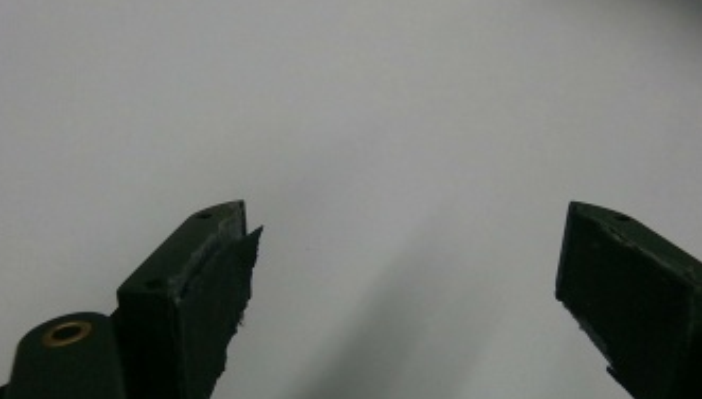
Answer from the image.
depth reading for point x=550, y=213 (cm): 20.6
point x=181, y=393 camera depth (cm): 7.2
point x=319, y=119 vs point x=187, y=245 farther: point x=319, y=119
